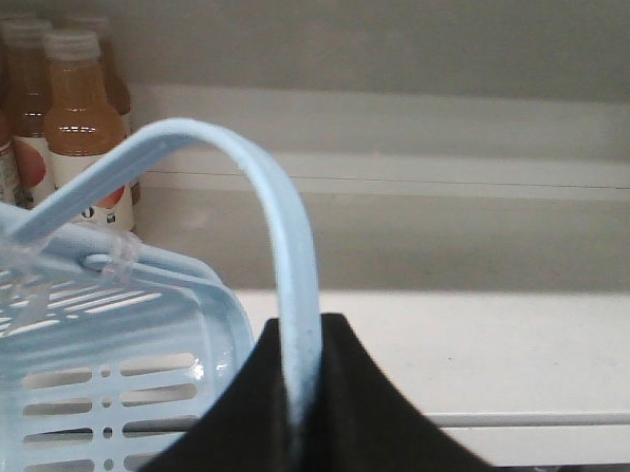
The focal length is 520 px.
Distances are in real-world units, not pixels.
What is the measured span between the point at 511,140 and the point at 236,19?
1.152ft

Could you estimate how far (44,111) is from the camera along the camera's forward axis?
462 mm

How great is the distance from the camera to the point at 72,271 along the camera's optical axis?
20.8 cm

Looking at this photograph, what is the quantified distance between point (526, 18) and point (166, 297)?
497 mm

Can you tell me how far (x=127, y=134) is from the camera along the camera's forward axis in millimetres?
504

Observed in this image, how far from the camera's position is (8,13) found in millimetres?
497

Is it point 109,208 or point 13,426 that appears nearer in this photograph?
point 13,426

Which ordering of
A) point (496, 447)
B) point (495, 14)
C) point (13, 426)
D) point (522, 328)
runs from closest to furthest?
point (13, 426)
point (496, 447)
point (522, 328)
point (495, 14)

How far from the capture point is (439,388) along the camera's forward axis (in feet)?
1.250

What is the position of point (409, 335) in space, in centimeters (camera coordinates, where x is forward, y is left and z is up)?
(42.8, -7.6, -8.0)

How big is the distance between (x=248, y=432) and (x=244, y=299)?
0.375 m

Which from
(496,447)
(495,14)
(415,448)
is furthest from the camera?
(495,14)

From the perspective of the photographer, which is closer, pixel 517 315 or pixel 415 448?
pixel 415 448

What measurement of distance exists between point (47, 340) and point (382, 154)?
17.05 inches

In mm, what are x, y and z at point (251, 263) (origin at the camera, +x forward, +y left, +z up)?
(493, 61, -26)

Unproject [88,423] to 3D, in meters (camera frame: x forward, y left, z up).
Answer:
(0.315, 0.135, -0.112)

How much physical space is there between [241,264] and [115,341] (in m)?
0.187

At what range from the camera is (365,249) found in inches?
21.23

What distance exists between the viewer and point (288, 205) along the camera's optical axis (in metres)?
0.111

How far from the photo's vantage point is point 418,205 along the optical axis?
2.106ft

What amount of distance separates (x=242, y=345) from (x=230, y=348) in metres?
0.012

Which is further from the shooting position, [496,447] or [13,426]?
[496,447]

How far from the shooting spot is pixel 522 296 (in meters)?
0.497
